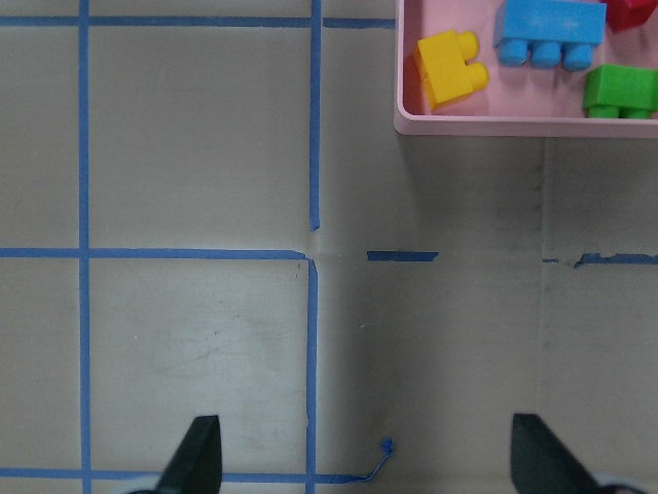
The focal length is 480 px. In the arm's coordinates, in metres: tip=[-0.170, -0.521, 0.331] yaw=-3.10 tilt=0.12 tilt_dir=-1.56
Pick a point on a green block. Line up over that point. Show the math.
Green block: pixel (620, 92)
Spot straight below the gripper: (345, 305)
Offset right in the picture ≈ 0.266 m
Offset up in the picture ≈ 0.202 m
Picture right, in the arm's axes = (cos(yaw), sin(yaw)) = (cos(-3.10), sin(-3.10)) = (-0.999, -0.042)
Picture up, in the arm's axes = (-sin(yaw), cos(yaw)) = (0.042, -0.999)
Move = offset right * picture right + offset up * picture up = 0.266 * (-0.999, -0.042) + 0.202 * (0.042, -0.999) = (-0.257, -0.213) m
Goal = tip + move = (-0.170, -0.521) + (-0.257, -0.213) = (-0.427, -0.734) m
Length of the move = sqrt((-0.257)^2 + (-0.213)^2) = 0.334 m
Lined up before moving (within 0.02 m)? 0.334 >= 0.02, so no
